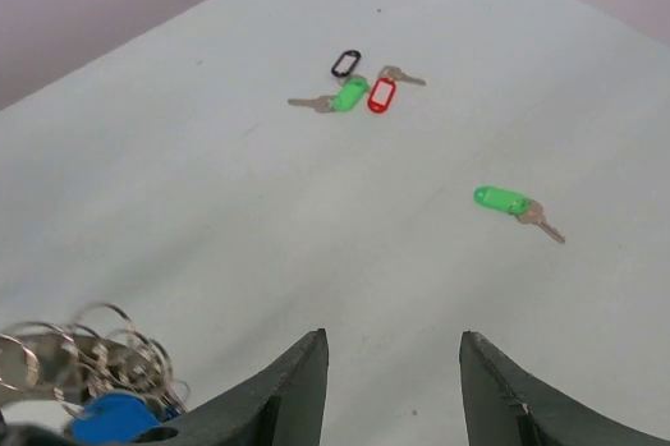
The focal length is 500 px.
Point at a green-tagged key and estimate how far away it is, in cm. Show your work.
Position in the image: (495, 198)
Edges: (475, 193), (528, 207)
Size in the image = sqrt((528 - 475)^2 + (207 - 193)^2) = 55 px
True size: about 4.8 cm
Distance = focal length * true size / size in the image = 500 * 4.8 / 55 = 43.6 cm
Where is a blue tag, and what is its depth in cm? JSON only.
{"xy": [119, 417], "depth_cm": 16.8}
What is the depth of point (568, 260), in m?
0.410
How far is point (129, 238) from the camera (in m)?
0.462
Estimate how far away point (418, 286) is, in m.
0.411
